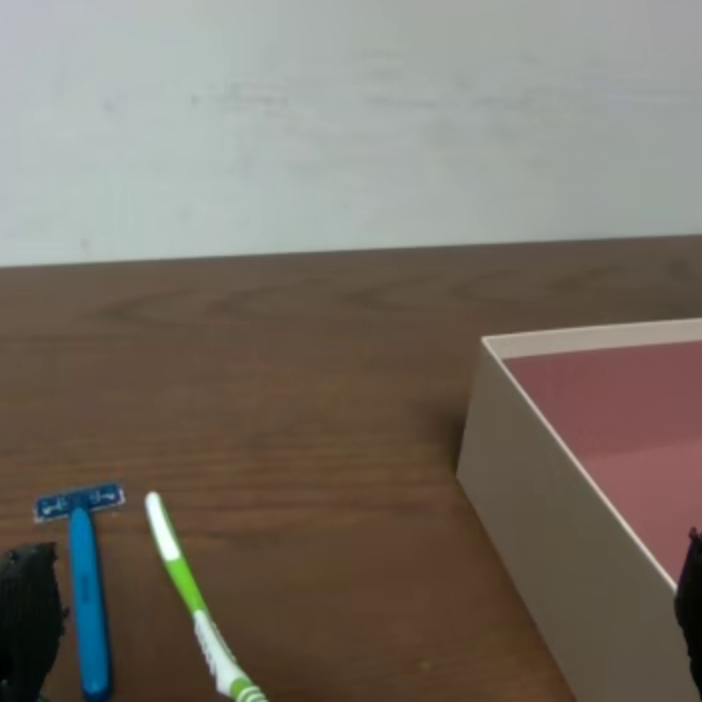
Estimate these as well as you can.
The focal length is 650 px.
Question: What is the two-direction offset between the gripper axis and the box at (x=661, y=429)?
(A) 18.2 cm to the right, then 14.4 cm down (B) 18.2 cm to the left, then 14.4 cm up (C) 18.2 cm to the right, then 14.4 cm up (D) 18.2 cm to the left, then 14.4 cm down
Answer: (A)

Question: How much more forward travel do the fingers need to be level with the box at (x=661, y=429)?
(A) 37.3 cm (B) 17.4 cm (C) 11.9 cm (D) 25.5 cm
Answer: (D)

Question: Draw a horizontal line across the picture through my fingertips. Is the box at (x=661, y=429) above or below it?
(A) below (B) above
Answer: (B)

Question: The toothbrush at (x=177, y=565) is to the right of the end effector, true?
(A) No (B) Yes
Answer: (A)

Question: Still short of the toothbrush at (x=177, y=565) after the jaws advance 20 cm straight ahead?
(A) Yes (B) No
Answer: (B)

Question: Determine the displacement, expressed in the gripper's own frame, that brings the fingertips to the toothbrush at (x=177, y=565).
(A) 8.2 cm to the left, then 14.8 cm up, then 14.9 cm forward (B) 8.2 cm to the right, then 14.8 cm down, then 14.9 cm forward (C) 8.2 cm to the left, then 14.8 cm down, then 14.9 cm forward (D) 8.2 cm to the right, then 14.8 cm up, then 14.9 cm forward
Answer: (C)

